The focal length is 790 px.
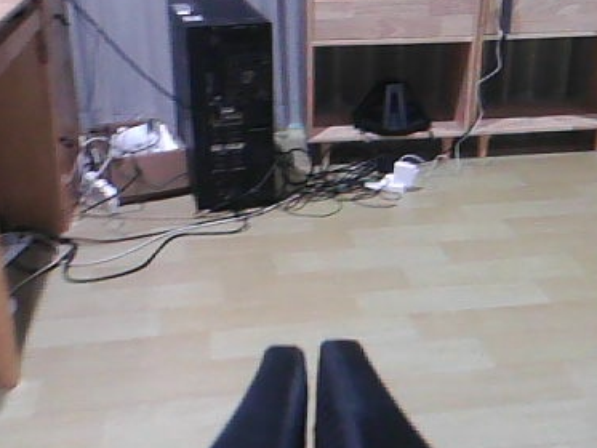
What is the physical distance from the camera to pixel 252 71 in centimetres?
228.9

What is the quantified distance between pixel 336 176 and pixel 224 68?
0.627 metres

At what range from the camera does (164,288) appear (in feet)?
6.635

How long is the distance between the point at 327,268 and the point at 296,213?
14.52 inches

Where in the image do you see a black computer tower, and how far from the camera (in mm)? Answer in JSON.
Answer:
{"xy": [226, 96], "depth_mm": 2307}

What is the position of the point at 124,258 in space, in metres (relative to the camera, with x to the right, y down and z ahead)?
(-0.477, 0.094, 2.186)

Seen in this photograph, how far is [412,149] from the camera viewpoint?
2903 mm

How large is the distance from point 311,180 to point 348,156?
288mm

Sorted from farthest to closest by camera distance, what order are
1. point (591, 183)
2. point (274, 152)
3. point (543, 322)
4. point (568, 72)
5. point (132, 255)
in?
point (568, 72) → point (591, 183) → point (274, 152) → point (132, 255) → point (543, 322)

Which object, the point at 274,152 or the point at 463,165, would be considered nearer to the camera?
the point at 274,152

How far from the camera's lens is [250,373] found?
168.6cm

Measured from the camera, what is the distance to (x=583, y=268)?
211.5 centimetres

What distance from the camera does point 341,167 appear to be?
2792 millimetres

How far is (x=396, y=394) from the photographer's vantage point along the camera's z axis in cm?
161.6

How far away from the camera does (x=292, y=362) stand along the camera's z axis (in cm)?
11.2

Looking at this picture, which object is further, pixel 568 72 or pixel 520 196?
pixel 568 72

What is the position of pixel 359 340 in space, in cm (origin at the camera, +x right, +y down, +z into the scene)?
(13.7, 26.2, 180.0)

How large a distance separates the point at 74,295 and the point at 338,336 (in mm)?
679

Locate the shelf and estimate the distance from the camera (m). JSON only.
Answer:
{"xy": [482, 2], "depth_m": 2.590}
